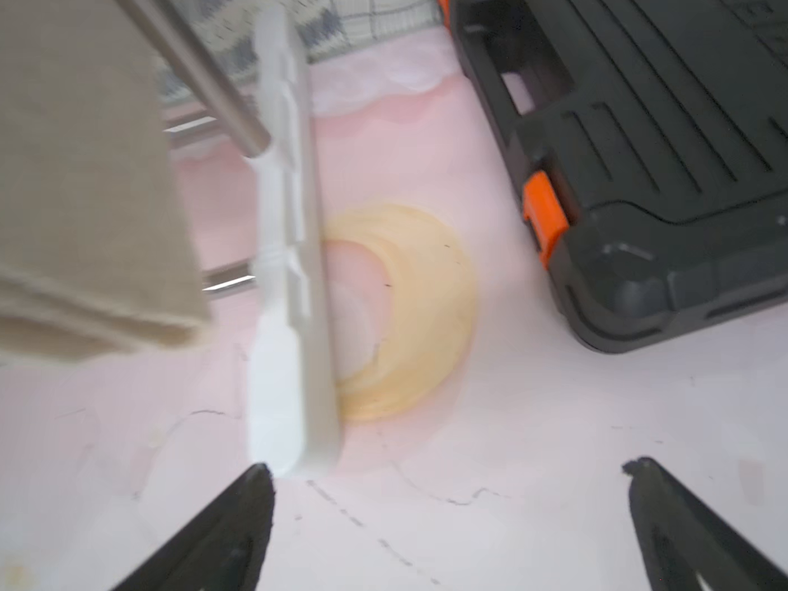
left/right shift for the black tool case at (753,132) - right 156 millimetres
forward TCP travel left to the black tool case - 142 millimetres
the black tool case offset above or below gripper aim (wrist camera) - up 60 millimetres
